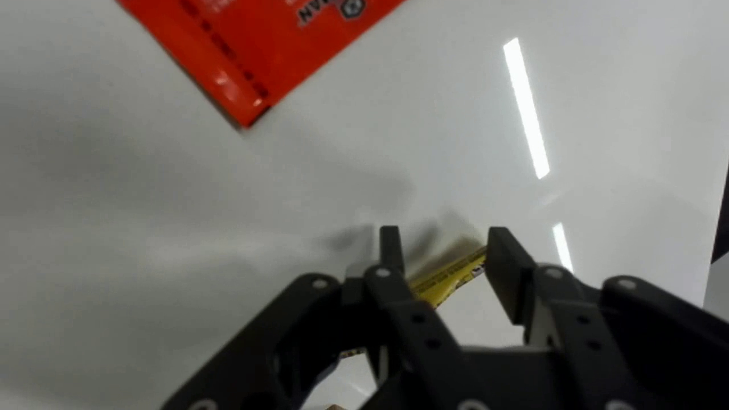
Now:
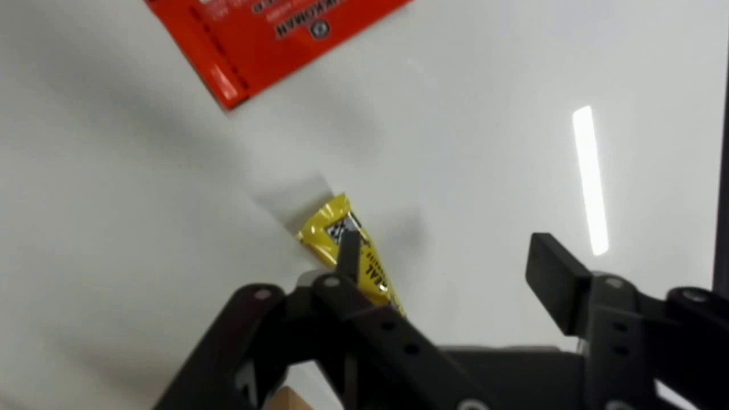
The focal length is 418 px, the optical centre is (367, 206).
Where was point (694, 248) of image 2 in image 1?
[715, 180]
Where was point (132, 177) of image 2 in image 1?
[131, 233]
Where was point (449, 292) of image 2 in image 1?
hidden
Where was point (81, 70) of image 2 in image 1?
[35, 108]
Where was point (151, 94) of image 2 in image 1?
[140, 124]
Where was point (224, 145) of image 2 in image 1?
[243, 171]
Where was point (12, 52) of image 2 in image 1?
out of view
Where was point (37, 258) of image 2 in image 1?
[20, 355]
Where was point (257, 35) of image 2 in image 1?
[274, 24]
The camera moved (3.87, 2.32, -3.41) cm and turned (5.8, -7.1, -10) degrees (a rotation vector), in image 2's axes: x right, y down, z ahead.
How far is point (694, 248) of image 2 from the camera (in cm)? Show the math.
In image 1: (715, 180)
Lens distortion: small
Corrected for the turn = (715, 180) rotated by (-5.8, 7.1, 10) degrees = (811, 295)
Shift in x = 811 − 694 = 117 px
Pixels from centre = 811 − 367 = 444 px
Depth = (focal length × move right − pixels from centre × move ahead) ÷ shift = (418 × 3.87 − 444 × (-3.41)) ÷ 117 = (1617.66 − (-1514.04)) ÷ 117 = 3131.7 ÷ 117 = 26.8 cm
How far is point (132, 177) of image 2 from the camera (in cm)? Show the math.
In image 1: (131, 233)
Lens distortion: small
Corrected for the turn = (131, 233) rotated by (-5.8, 7.1, 10) degrees = (189, 238)
Shift in y = 238 − 177 = 61 px
Pixels from centre = 238 − 206 = 32 px
Depth = (focal length × move down − pixels from centre × move ahead) ÷ shift = (418 × 2.32 − 32 × (-3.41)) ÷ 61 = (969.76 − (-109.12)) ÷ 61 = 1078.88 ÷ 61 = 17.7 cm
